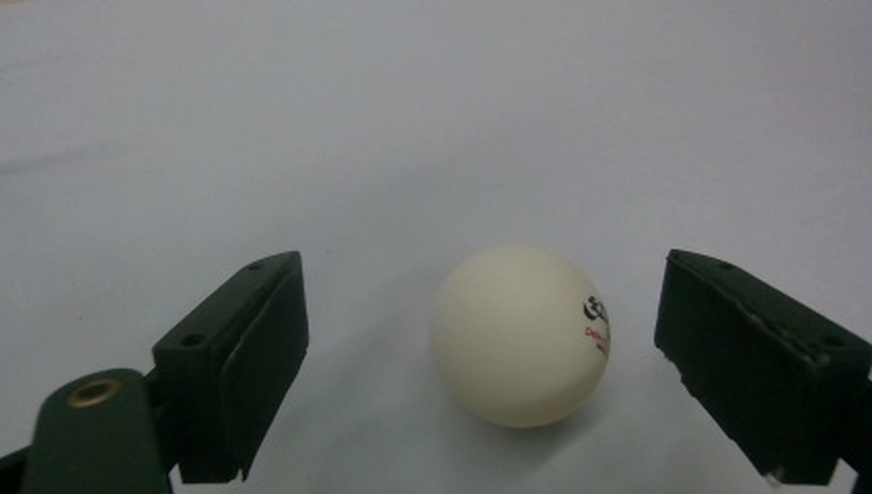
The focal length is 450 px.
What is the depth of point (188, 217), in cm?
14.3
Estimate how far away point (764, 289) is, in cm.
7.6
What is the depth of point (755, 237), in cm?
14.8
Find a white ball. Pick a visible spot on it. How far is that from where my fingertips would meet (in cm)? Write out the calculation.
Where the fingertips would meet: at (474, 277), depth: about 11.4 cm
White ball: at (519, 318), depth: about 8.6 cm
Ahead = object depth - fingertip depth = 8.6 - 11.4 = -2.8 cm
Right of the fingertips: about 0.6 cm
Down from the fingertips: about 0.6 cm
Straight-line distance = sqrt(ahead^2 + right^2 + down^2) = sqrt((-2.8)^2 + 0.6^2 + 0.6^2) = 2.9 cm
